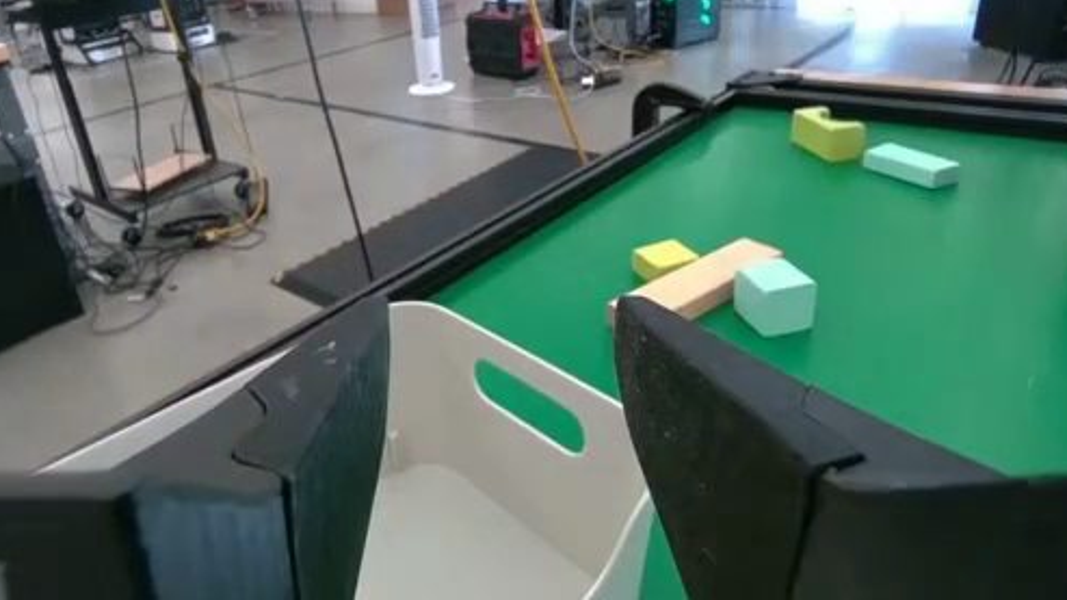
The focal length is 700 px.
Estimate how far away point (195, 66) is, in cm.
303.7
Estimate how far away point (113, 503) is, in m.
0.035
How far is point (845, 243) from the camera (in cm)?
46.1
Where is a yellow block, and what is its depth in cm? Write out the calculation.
Pixel: (832, 137)
Edge pixels: (793, 120), (863, 150)
Size in pixels = sqrt((863 - 793)^2 + (150 - 120)^2) = 76 px
Physical size ≈ 6.3 cm
Distance from the camera = focal length * physical size / size in pixels = 700 * 6.3 / 76 = 58.0 cm
